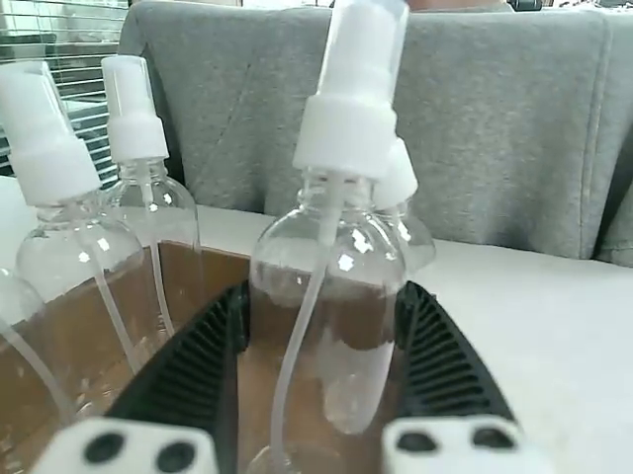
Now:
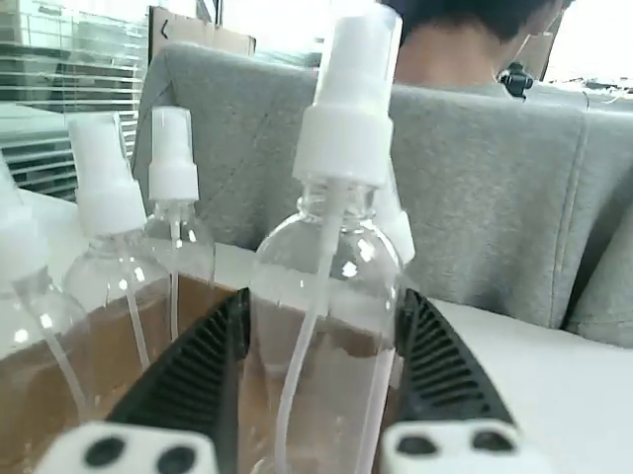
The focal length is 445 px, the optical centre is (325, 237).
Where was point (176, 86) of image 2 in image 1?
[152, 47]
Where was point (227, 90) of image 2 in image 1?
[204, 41]
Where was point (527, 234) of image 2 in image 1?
[549, 161]
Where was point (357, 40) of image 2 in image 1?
moved
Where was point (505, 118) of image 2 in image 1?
[515, 30]
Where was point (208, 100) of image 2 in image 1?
[185, 56]
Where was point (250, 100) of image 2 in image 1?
[229, 49]
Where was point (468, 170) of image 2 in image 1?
[477, 97]
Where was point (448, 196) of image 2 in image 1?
[457, 129]
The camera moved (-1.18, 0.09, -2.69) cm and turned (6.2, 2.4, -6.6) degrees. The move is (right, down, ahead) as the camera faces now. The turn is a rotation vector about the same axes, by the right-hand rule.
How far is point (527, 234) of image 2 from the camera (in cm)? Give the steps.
Same point in image 1: (549, 161)
Lens distortion: small
With the camera's turn undone = (549, 161) rotated by (-6.2, -2.4, 6.6) degrees = (528, 235)
Disparity in x = 528 - 527 = 1 px, too small to triangulate
Estimated depth ~ 41.3 cm
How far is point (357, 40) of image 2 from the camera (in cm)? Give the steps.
Same point in image 1: it moved, so can't triangulate
Estimated depth ~ 11.1 cm
